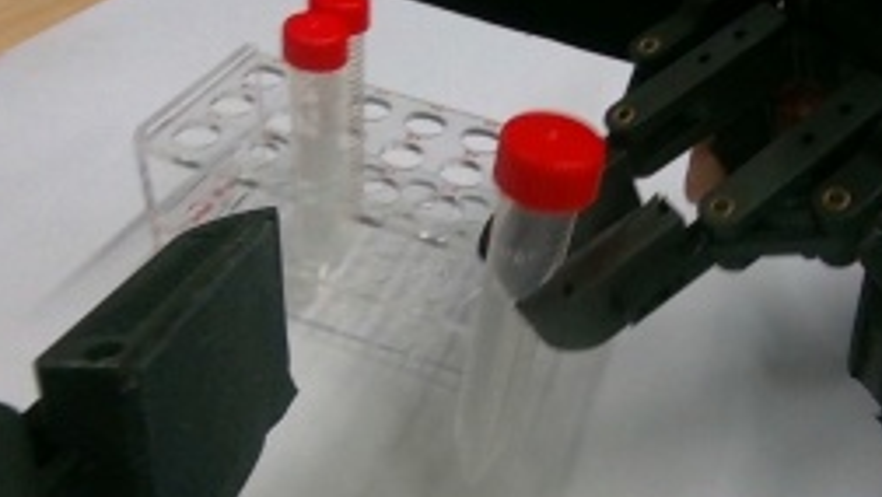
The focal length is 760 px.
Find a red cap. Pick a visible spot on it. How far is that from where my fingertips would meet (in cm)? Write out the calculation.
Where the fingertips would meet: pixel (565, 279), depth ~ 11.4 cm
Red cap: pixel (547, 159), depth ~ 14.4 cm
Forward = object depth - fingertip depth = 14.4 - 11.4 = 3.0 cm
Right of the fingertips ~ -0.1 cm
Down from the fingertips ~ -2.1 cm
Distance = sqrt(forward**2 + right**2 + down**2) = sqrt(3.0**2 + (-0.1)**2 + (-2.1)**2) = 3.7 cm
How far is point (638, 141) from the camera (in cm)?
18.7
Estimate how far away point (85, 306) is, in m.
0.302
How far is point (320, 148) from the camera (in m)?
0.260
